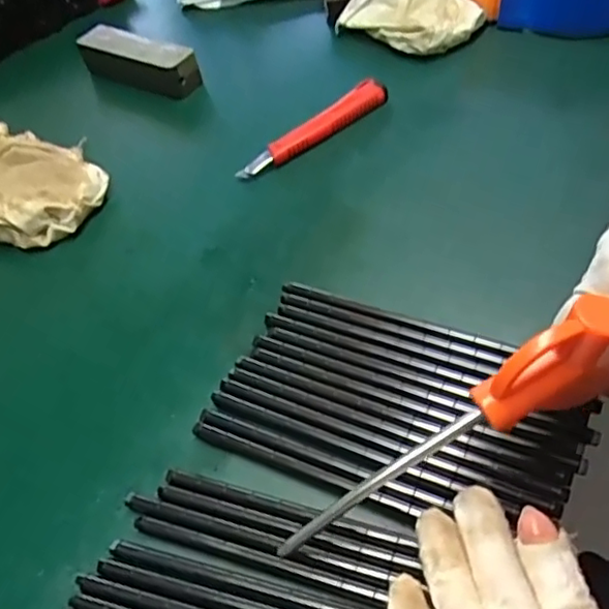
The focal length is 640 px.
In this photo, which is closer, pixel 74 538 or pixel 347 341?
pixel 74 538

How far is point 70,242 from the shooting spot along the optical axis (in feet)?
1.479

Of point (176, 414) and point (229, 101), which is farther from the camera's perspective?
point (229, 101)

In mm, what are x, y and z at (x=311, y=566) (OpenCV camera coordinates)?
(3, 112, 275)

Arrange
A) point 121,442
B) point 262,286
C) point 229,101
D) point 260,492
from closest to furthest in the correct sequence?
point 260,492, point 121,442, point 262,286, point 229,101

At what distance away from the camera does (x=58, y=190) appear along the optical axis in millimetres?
445

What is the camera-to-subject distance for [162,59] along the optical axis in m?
0.527

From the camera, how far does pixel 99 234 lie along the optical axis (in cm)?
45.5

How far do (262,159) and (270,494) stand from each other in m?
0.254

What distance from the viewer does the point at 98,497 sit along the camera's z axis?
31.7cm

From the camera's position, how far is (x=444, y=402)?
1.027ft

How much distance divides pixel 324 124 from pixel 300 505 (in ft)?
0.947

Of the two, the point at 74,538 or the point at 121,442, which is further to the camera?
the point at 121,442

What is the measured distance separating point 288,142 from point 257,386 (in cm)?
20.1

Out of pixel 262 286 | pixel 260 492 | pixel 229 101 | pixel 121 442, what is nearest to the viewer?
pixel 260 492

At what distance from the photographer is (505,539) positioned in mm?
255

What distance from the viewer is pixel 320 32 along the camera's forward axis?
0.589 m

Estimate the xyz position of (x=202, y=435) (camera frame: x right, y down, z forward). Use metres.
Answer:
(-0.052, 0.067, 0.328)

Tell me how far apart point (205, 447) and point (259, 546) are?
6.2 centimetres

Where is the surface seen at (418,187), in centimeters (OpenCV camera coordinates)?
(7.7, -7.9, 43.1)

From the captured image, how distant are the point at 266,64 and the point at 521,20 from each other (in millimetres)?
249

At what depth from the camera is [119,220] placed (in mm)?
461

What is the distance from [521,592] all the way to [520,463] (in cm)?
6.2
